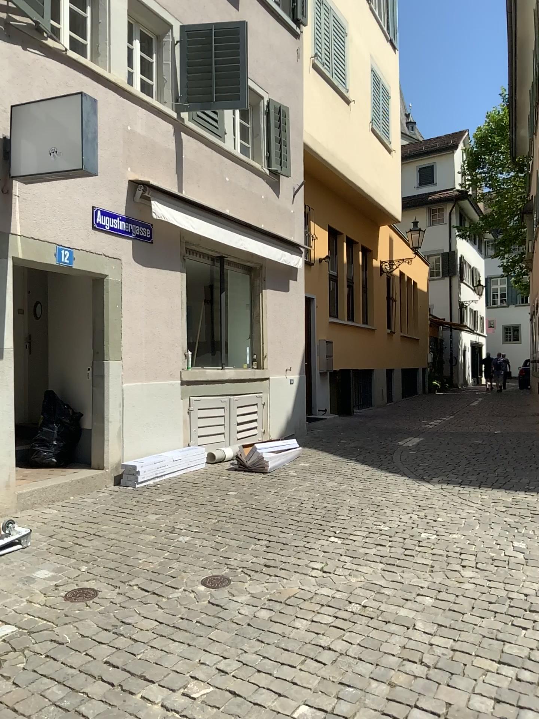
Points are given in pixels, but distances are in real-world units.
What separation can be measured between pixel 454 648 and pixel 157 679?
1387mm

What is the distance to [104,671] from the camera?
2574 mm

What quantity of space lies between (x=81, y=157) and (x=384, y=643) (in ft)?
12.9

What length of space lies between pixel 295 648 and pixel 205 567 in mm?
1108

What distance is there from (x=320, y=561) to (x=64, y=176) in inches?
133

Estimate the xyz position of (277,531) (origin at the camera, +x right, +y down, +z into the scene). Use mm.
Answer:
(55, 1300, 4492)

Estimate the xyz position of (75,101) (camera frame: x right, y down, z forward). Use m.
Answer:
(-1.50, -1.97, 4.62)

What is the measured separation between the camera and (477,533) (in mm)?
4547

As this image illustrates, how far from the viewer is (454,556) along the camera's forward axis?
4086 mm

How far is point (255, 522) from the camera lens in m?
4.69

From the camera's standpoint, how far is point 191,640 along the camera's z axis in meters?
2.86

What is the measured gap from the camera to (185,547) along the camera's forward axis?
415 cm

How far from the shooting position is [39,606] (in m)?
3.17

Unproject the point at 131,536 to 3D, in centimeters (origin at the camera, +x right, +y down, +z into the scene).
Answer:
(-102, 131, 440)

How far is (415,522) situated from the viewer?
4.76 metres

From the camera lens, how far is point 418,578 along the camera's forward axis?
368cm
